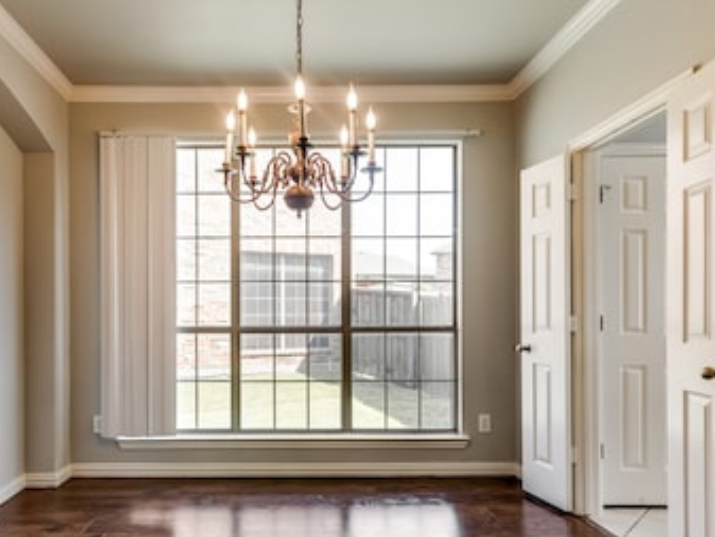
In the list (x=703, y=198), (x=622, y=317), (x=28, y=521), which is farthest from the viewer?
(x=622, y=317)

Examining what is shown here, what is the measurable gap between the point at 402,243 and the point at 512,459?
1668mm

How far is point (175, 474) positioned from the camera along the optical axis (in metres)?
3.93

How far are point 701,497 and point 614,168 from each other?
2107 mm

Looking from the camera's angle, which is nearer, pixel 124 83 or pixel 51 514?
pixel 51 514

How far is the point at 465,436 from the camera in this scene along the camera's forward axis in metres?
4.16

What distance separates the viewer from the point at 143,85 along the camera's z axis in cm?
402

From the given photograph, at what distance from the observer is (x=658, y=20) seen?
2.82m

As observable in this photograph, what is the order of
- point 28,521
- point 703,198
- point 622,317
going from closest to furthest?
point 703,198 → point 28,521 → point 622,317

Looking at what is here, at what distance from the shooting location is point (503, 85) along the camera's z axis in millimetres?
4298

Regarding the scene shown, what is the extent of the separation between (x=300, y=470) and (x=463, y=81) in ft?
9.21

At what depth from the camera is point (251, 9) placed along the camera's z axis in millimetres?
3074

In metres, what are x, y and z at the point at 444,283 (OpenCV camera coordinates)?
(0.59, 0.12, 4.38)

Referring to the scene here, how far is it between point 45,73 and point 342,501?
314 centimetres

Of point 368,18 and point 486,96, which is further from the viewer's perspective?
point 486,96

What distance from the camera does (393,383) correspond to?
14.1 ft

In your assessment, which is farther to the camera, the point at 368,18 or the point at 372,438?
the point at 372,438

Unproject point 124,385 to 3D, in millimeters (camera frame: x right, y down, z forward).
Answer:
(-1561, 781, 3851)

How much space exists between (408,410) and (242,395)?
1.17m

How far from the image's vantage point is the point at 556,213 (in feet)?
11.8

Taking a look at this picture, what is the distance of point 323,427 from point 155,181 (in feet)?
6.70

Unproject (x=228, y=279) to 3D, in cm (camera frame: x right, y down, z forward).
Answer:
(-93, 8, 422)

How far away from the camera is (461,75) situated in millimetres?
4081
